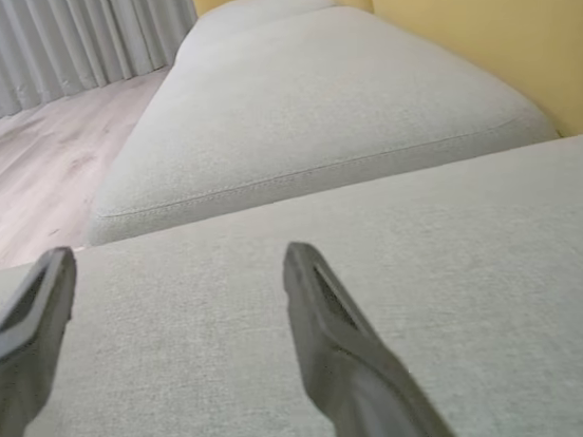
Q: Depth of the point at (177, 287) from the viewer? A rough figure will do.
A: 34 cm.
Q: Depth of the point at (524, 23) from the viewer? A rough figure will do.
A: 69 cm.
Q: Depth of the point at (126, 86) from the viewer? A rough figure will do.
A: 324 cm.
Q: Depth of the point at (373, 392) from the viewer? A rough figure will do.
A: 7 cm.
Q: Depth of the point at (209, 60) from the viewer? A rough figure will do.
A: 118 cm.
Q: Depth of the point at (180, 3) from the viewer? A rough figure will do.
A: 337 cm.
